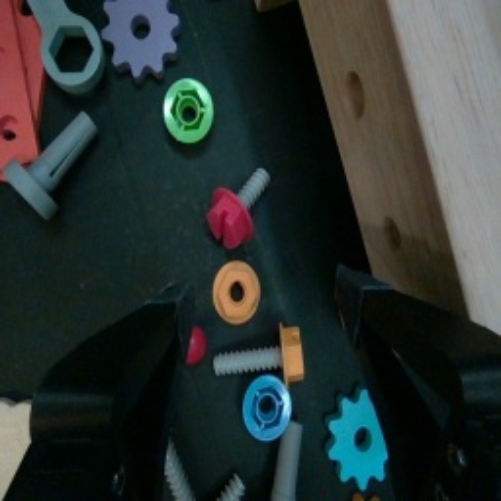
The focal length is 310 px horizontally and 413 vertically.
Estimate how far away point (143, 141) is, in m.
0.223
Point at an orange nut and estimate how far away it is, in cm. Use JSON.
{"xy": [235, 290], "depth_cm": 22.6}
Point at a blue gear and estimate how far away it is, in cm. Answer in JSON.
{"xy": [357, 445], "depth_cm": 23.1}
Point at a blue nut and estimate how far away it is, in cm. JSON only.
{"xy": [267, 408], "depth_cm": 21.8}
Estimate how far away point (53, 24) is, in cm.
20.2
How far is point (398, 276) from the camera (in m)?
0.152
